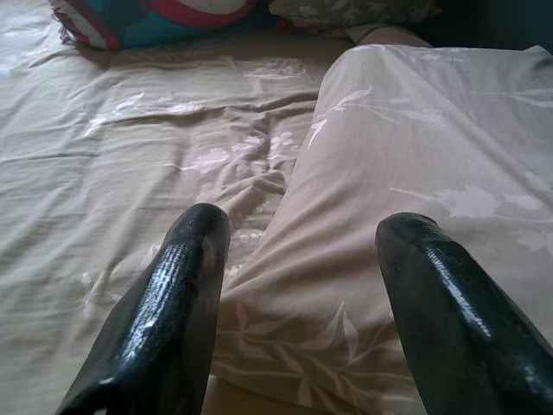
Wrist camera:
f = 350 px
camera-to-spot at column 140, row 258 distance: 41.5 cm
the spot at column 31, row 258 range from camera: 40.7 cm
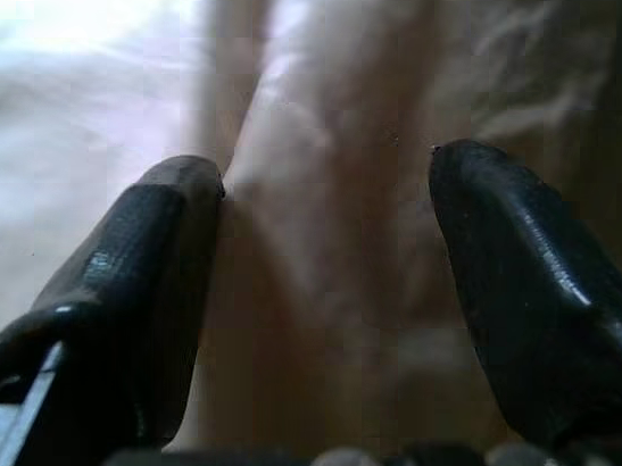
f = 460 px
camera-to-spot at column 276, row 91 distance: 10.5 cm
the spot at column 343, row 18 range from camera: 10.9 cm
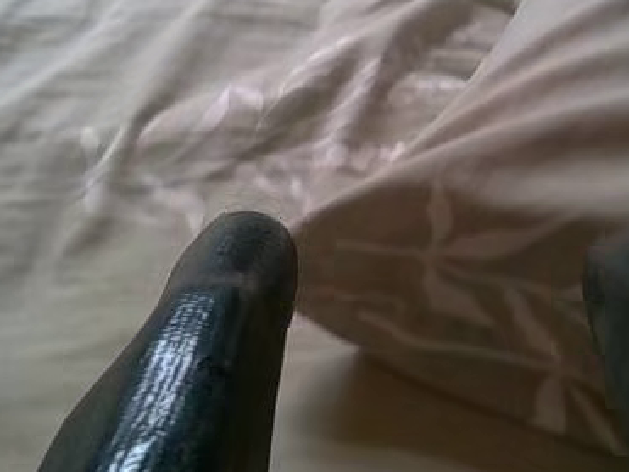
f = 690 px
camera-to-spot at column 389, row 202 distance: 24.4 cm
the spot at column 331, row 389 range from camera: 29.4 cm
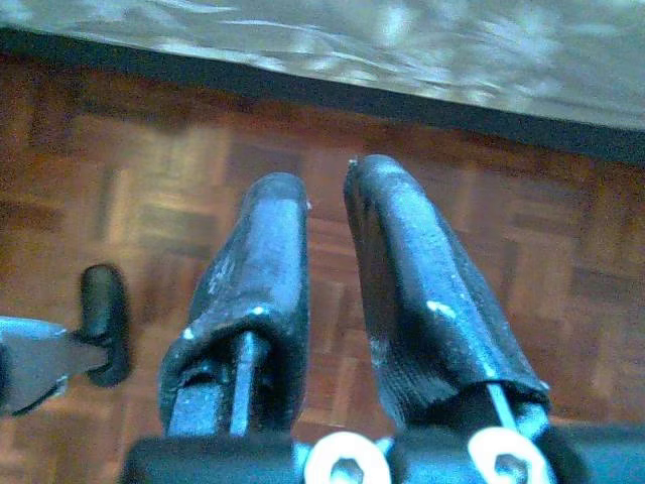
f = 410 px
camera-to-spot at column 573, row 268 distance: 74.3 cm
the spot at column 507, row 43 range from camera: 41.9 cm
